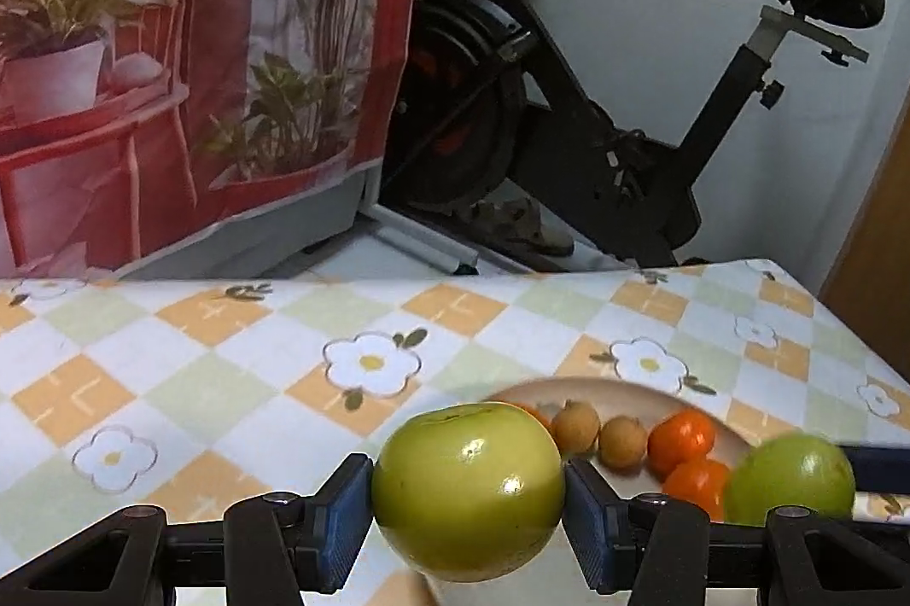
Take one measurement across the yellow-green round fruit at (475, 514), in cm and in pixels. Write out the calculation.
Actual size ≈ 4.0 cm
Edges: (457, 406), (486, 580)
Size in the image = √((486 - 457)² + (580 - 406)²) = 176 px
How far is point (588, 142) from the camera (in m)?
1.167
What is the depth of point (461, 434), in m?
0.137
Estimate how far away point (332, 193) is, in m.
1.243
